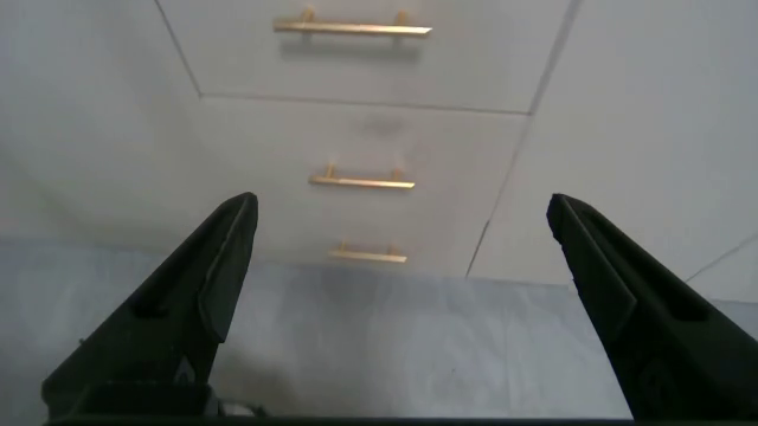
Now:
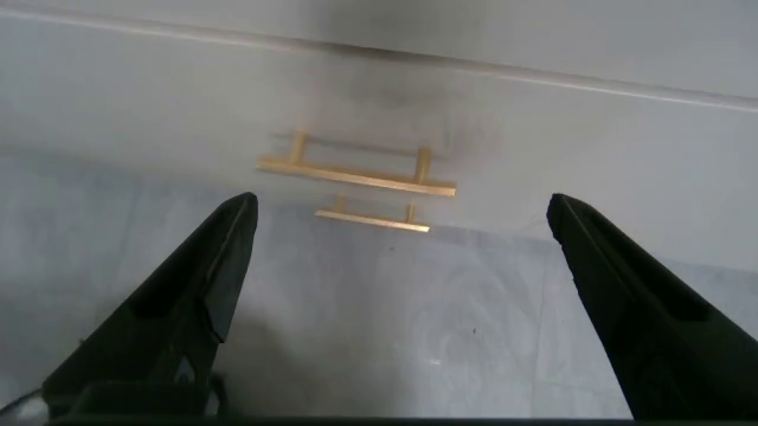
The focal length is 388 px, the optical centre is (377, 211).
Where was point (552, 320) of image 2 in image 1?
[515, 353]
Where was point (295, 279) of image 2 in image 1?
[302, 332]
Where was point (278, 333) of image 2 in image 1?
[286, 379]
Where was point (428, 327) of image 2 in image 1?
[414, 365]
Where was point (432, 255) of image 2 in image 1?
[414, 306]
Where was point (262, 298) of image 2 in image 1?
[273, 349]
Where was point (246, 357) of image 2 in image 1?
[255, 405]
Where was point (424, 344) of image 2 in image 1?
[412, 381]
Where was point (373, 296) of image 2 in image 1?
[368, 342]
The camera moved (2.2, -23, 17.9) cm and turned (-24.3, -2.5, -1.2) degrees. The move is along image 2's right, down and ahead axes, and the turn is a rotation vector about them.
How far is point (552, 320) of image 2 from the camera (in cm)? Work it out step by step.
Same point in image 1: (515, 353)
Lens distortion: small
Without the rotation = (515, 353) rotated by (24.3, 2.5, 1.2) degrees = (524, 186)
Parallax in y = 186 - 320 = -134 px
Pixels from centre = 186 - 211 = -25 px
Depth = (focal length * move down - pixels from centre * move ahead) / parallax = (388 * (-23) - (-25) * 17.9) / (-134) = (-8924 - (-447.5)) / (-134) = -8476.5 / (-134) = 63.3 cm
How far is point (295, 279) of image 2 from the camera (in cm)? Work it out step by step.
Same point in image 1: (302, 332)
Lens distortion: small
Without the rotation = (302, 332) rotated by (24.3, 2.5, 1.2) degrees = (321, 162)
Parallax in y = 162 - 279 = -117 px
Pixels from centre = 162 - 211 = -49 px
Depth = (focal length * move down - pixels from centre * move ahead) / parallax = (388 * (-23) - (-49) * 17.9) / (-117) = (-8924 - (-877.1)) / (-117) = -8046.9 / (-117) = 68.8 cm
